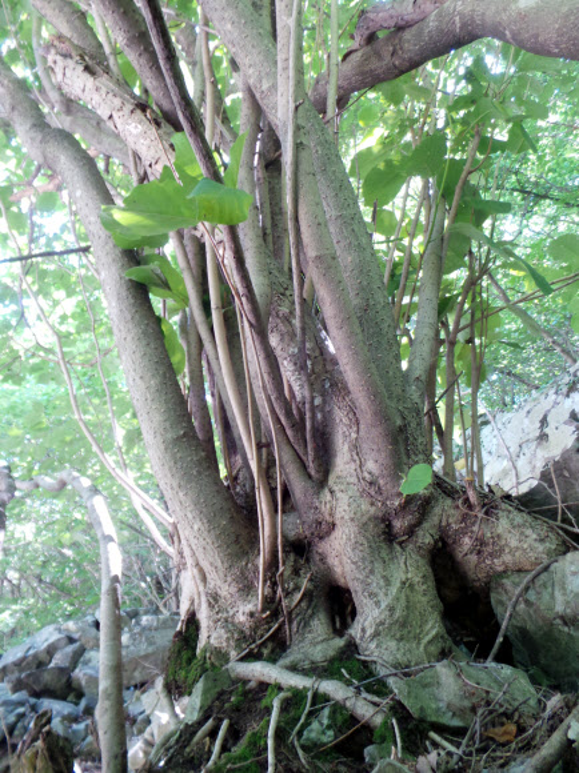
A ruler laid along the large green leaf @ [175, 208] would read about 20 cm.
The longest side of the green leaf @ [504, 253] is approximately 22 cm.
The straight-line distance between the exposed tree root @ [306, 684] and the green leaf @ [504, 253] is 85 cm.
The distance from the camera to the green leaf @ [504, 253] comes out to 115 cm.
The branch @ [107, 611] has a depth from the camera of 113 cm.
